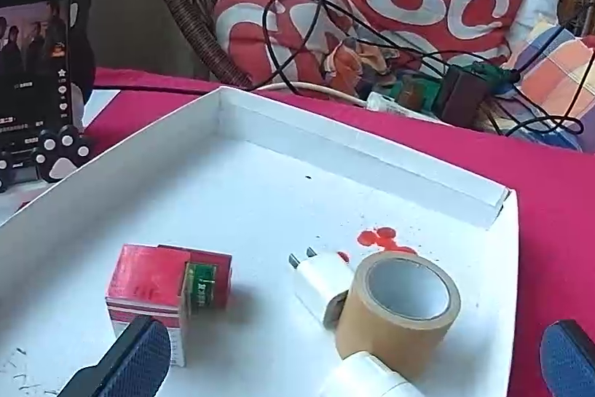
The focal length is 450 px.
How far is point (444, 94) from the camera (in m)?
0.505
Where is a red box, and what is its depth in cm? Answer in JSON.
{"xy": [146, 290], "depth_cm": 16.6}
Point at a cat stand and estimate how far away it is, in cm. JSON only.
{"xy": [62, 156], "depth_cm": 25.2}
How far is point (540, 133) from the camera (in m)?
0.582
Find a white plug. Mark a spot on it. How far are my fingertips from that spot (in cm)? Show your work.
Where the fingertips would meet: pixel (354, 318), depth ≈ 13.1 cm
White plug: pixel (321, 282), depth ≈ 22.5 cm
Forward = object depth - fingertip depth = 22.5 - 13.1 = 9.4 cm
Right of the fingertips ≈ -1.7 cm
Down from the fingertips ≈ 0.7 cm
Total distance = √(forward² + right² + down²) = √(9.4² + (-1.7)² + 0.7²) = 9.6 cm
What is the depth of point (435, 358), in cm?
23.0
